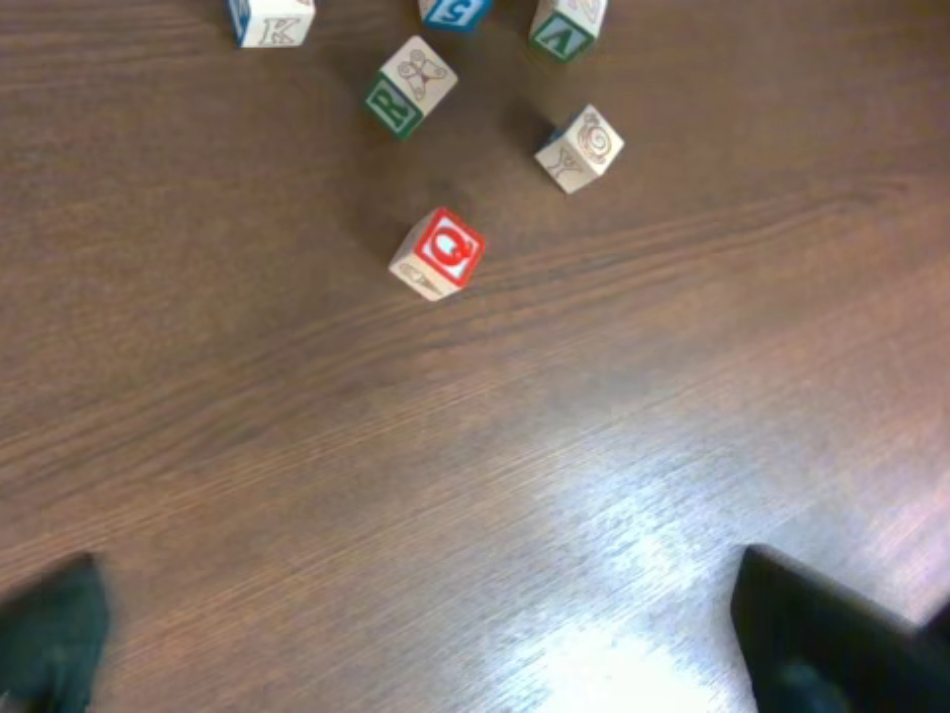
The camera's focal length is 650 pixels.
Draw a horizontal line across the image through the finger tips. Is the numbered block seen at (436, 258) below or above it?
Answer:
Above
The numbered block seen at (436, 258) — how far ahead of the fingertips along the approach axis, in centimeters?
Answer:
About 21.9 centimeters
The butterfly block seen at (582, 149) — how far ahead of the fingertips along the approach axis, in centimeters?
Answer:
About 29.0 centimeters
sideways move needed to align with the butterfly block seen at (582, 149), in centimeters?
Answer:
Right 8.7 centimeters
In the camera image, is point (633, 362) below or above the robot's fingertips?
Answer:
Above
